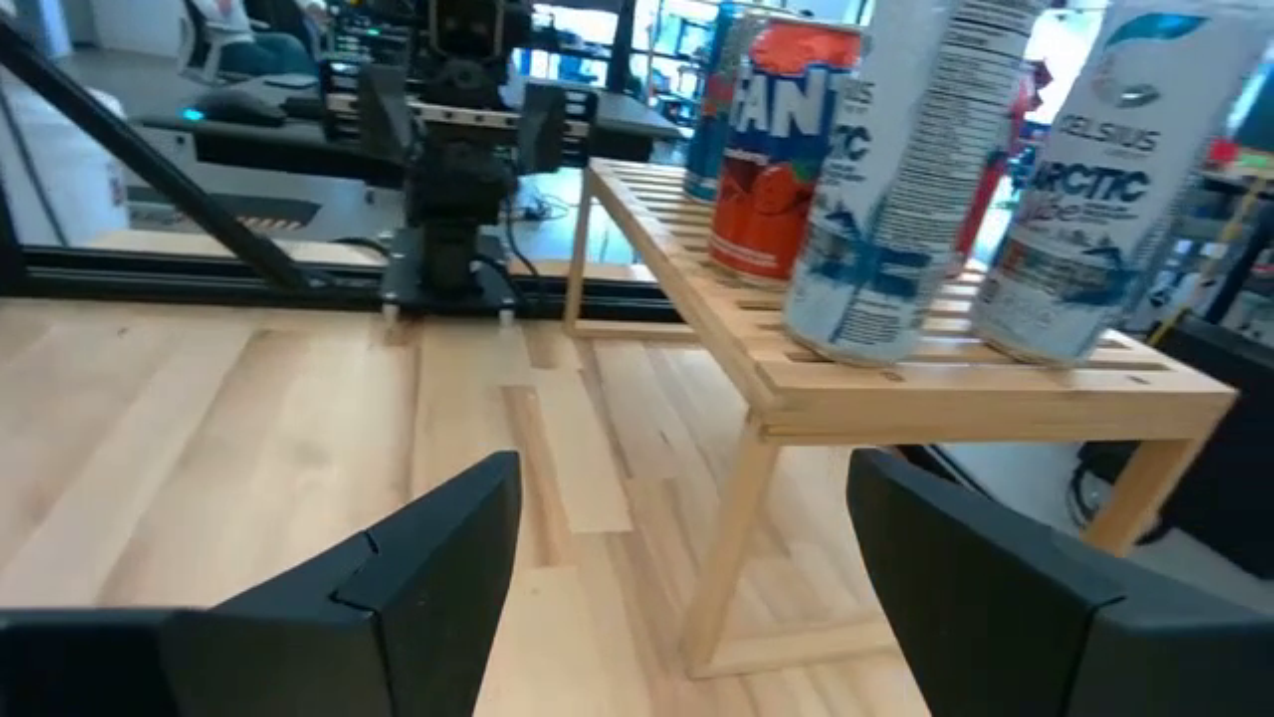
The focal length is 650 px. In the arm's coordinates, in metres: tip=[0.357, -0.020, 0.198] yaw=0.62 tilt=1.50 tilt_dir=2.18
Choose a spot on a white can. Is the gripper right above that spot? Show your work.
White can: at (1085, 190)
Spot straight below the gripper: below the image
Error right in the image ≈ 0.174 m
Error up in the image ≈ 0.180 m
Image right, in the arm's axes = (cos(yaw), sin(yaw)) = (cos(0.62), sin(0.62)) = (0.814, 0.581)
Image up, in the arm's axes = (-sin(yaw), cos(yaw)) = (-0.581, 0.814)
Move = error right × image right + error up × image up = 0.174 × (0.814, 0.581) + 0.180 × (-0.581, 0.814) = (0.037, 0.248) m
Target = tip + move = (0.357, -0.020) + (0.037, 0.248) = (0.394, 0.228) m
Distance to move = √(0.037² + 0.248²) = 0.251 m
Lined up (within 0.02 m)? 0.251 ≥ 0.02, so no
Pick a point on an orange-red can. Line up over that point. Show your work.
Orange-red can: at (767, 170)
Spot straight below the gripper: below the image
Error right in the image ≈ 0.051 m
Error up in the image ≈ 0.223 m
Image right, in the arm's axes = (cos(yaw), sin(yaw)) = (cos(0.62), sin(0.62)) = (0.814, 0.581)
Image up, in the arm's axes = (-sin(yaw), cos(yaw)) = (-0.581, 0.814)
Move = error right × image right + error up × image up = 0.051 × (0.814, 0.581) + 0.223 × (-0.581, 0.814) = (-0.088, 0.211) m
Target = tip + move = (0.357, -0.020) + (-0.088, 0.211) = (0.269, 0.191) m
Distance to move = √((-0.088)² + 0.211²) = 0.229 m
Lined up to begin with (within 0.02 m)? 0.229 ≥ 0.02, so no
